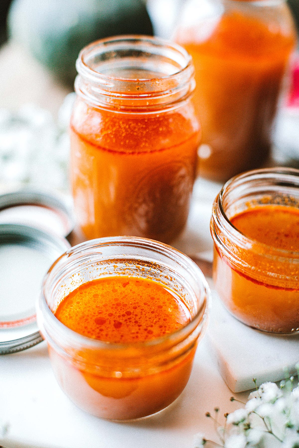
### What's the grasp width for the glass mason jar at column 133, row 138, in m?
about 0.077 metres

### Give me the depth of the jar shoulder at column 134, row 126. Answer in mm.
about 416 millimetres

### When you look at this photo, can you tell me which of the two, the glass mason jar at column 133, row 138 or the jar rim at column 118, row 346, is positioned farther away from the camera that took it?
the glass mason jar

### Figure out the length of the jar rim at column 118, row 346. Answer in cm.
about 8.8 centimetres

